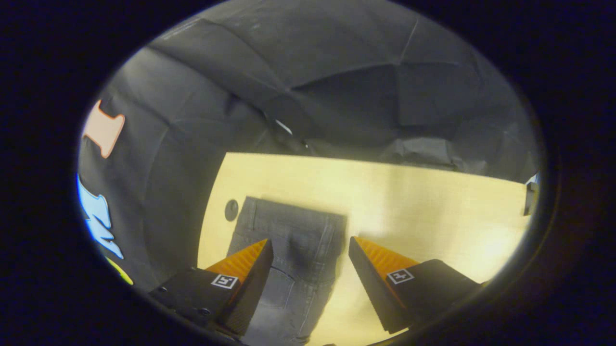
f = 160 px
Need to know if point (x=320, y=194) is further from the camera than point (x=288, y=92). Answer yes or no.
No
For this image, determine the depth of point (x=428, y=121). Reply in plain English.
About 442 mm from the camera.
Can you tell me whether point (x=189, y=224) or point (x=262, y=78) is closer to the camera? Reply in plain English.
point (x=262, y=78)
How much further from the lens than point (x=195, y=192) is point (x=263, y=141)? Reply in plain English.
Around 180 mm deeper.
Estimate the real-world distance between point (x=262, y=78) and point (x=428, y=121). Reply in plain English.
Straight line: 626 mm.
